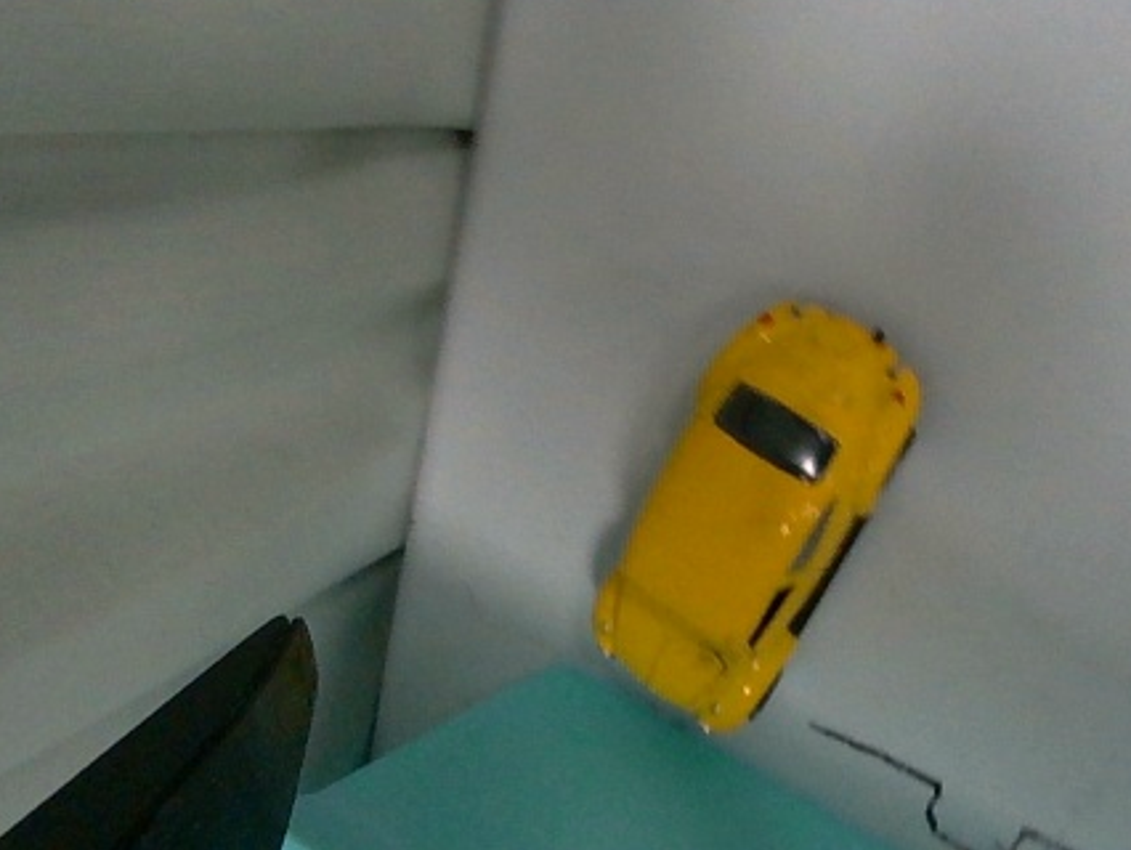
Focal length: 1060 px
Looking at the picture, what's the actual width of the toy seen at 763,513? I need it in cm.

~4.3 centimeters.

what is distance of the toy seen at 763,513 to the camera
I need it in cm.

~21.4 centimeters.

